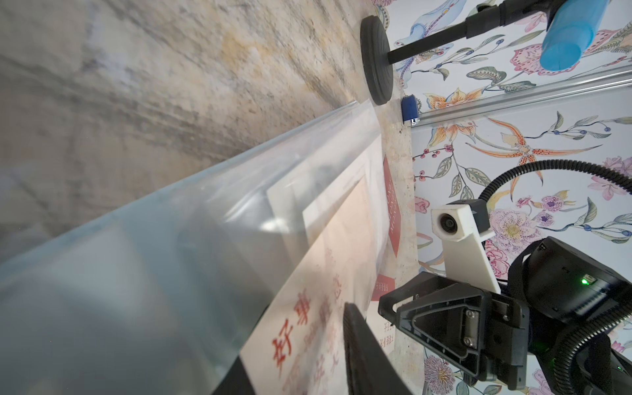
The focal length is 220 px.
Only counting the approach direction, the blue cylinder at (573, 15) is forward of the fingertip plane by 6.6 in.
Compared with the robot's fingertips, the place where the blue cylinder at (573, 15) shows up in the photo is higher.
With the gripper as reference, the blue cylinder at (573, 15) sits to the right.
